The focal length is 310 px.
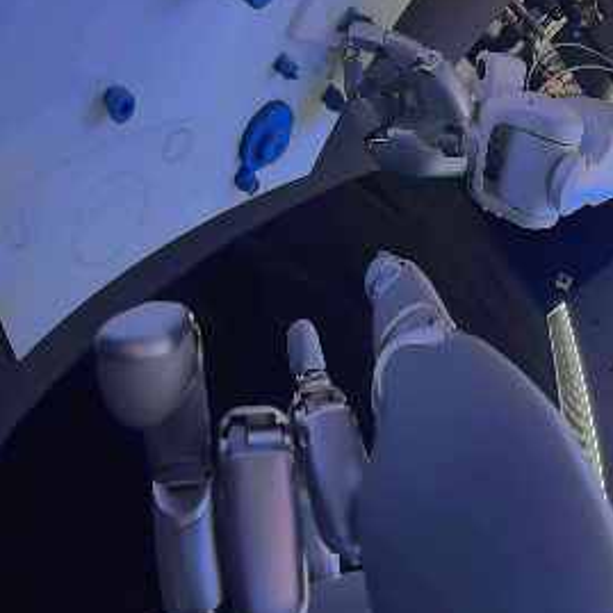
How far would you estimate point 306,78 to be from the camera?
0.945ft

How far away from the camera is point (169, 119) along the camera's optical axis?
0.19 metres

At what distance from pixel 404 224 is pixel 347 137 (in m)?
1.17

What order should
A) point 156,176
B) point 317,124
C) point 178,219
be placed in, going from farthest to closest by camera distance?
1. point 317,124
2. point 178,219
3. point 156,176

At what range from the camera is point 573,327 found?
171.3cm

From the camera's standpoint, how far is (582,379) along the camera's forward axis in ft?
4.39

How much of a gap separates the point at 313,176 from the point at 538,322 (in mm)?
2427

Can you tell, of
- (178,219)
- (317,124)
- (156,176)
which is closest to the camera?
(156,176)

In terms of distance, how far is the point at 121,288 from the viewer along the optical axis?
26.7cm

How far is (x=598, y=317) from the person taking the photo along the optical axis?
149.8 centimetres

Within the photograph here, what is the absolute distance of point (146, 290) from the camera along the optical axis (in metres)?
0.31

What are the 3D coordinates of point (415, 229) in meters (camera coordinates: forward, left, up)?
(1.608, -0.579, 0.356)

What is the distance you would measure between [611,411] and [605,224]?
155.2cm

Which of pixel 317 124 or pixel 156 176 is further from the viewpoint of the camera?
pixel 317 124

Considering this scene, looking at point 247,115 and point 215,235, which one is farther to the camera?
point 215,235

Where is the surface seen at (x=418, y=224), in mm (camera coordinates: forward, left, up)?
(1652, -608, 389)

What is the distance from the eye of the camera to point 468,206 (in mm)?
2248

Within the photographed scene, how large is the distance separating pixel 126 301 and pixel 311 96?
0.813 feet

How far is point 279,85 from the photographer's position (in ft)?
0.87

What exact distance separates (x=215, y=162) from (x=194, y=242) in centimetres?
9.5

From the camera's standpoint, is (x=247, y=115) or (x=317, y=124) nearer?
(x=247, y=115)

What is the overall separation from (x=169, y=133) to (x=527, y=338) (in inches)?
89.50

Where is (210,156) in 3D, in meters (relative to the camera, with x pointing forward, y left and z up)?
(0.263, 0.086, 0.106)
